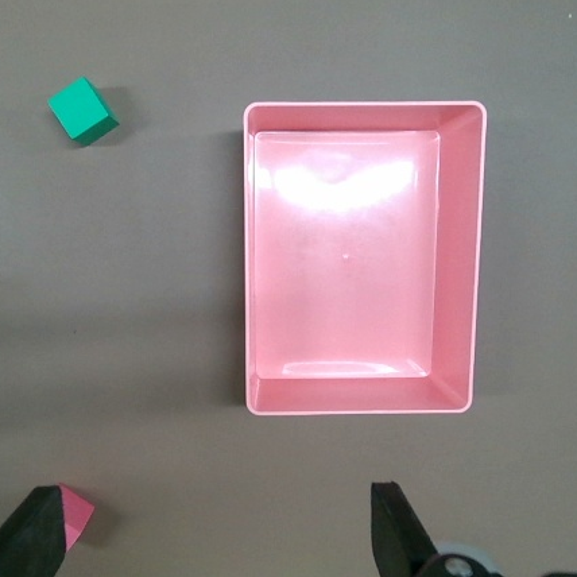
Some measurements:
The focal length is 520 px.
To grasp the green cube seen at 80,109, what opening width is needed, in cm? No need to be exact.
5 centimetres
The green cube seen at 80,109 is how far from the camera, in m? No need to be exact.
0.56 metres
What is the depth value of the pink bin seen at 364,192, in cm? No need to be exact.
62 centimetres
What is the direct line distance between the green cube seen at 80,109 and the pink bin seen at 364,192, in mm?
334 millimetres
